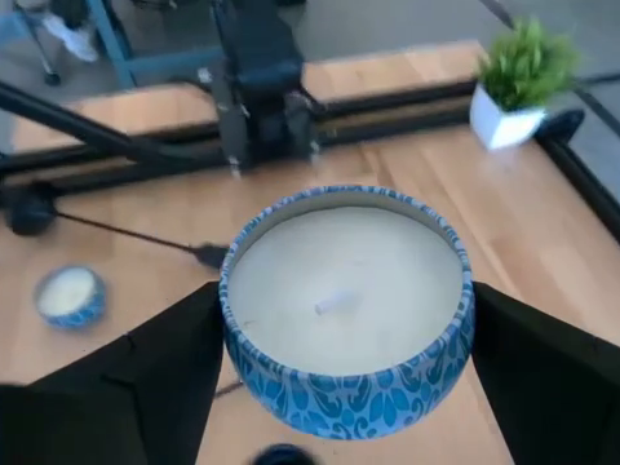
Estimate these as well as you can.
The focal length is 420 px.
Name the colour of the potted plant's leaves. green
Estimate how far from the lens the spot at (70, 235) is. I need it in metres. The spot at (70, 235) sits about 0.490m away.
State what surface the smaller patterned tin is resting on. on the wooden tabletop
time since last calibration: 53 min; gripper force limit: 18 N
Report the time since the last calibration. 53 min
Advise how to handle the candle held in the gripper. Keep it upright and grip gently
